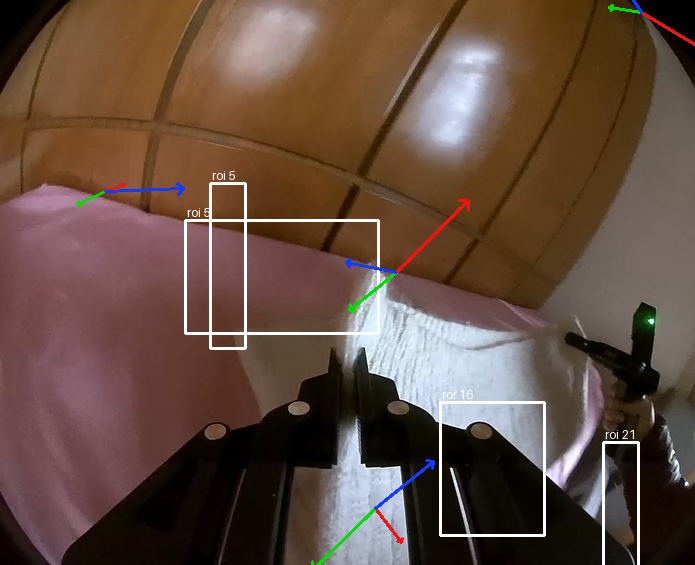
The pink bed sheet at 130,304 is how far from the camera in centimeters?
Depth: 23.0 cm.
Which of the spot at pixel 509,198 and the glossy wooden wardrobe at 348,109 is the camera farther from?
The farther one is the spot at pixel 509,198.
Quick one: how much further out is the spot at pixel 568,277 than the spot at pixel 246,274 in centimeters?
Just about 67.7 cm.
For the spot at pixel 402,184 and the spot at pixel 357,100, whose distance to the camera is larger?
The spot at pixel 402,184, I'd say.
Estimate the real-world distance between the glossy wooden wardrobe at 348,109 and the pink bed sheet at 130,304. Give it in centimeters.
Approximately 43.0 cm.
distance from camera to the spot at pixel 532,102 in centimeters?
Close to 41.1 cm.
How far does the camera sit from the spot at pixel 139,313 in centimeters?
Roughly 22.9 cm.
